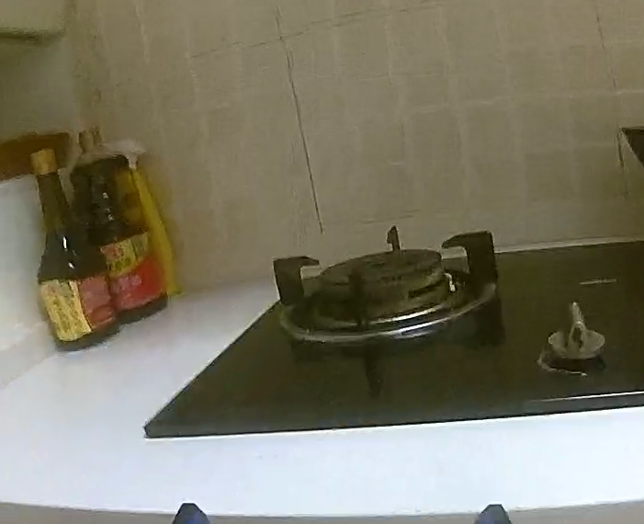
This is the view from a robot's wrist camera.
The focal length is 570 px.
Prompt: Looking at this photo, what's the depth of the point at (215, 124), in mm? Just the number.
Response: 867

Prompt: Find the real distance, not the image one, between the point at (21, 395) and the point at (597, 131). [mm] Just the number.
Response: 819

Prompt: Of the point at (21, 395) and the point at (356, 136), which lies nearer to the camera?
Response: point at (21, 395)

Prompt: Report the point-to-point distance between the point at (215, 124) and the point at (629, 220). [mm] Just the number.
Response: 635

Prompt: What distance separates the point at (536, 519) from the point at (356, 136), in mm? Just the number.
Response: 662

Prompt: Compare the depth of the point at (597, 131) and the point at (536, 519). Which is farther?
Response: point at (597, 131)

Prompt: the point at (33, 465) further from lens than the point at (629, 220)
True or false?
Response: false

